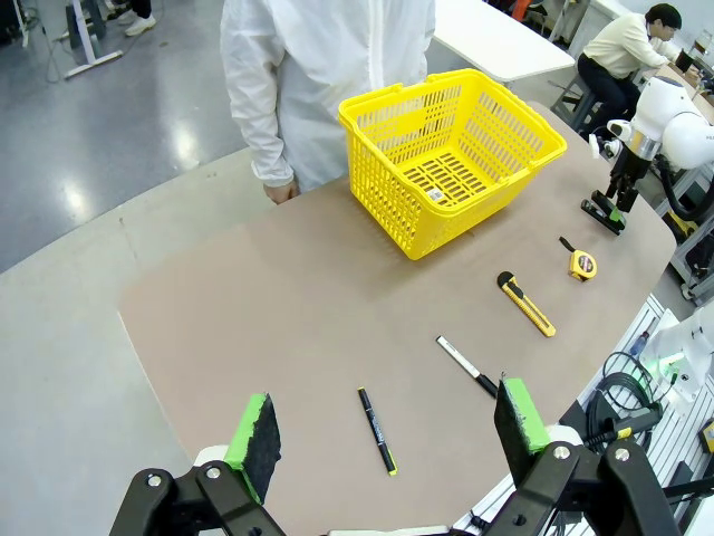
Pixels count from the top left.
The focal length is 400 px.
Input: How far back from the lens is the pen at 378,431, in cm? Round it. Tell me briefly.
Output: About 54cm.
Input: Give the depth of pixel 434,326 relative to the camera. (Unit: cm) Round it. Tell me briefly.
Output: 64cm, roughly.
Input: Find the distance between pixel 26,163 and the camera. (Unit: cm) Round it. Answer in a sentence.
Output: Its depth is about 180cm.
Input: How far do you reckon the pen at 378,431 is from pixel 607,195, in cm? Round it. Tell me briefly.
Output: Straight line: 74cm.
